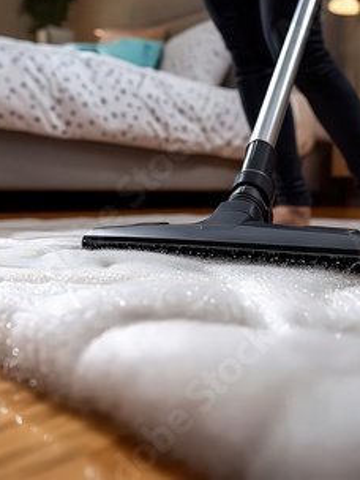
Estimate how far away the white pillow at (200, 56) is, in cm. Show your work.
Edge pixels: (160, 62), (231, 62)
Actual size: about 32.3 cm
Size in the image = 231 - 160 = 71 px
Focal length: about 600 px
Depth = focal length * actual size / size in the image = 600 * 32.3 / 71 = 273.0 cm
